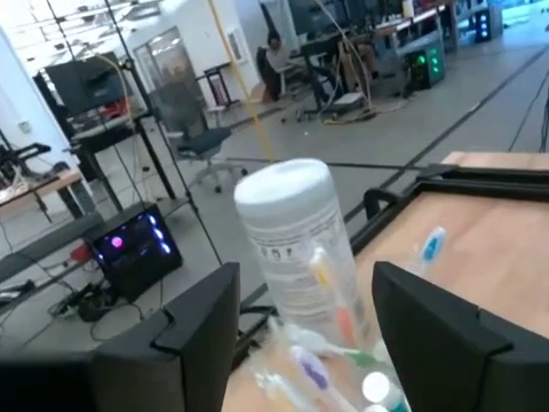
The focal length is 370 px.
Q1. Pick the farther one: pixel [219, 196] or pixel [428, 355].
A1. Pixel [219, 196]

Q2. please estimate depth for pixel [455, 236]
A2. 0.56 m

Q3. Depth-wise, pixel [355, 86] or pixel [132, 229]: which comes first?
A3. Pixel [132, 229]

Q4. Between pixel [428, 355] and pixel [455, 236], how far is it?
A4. 0.54 m

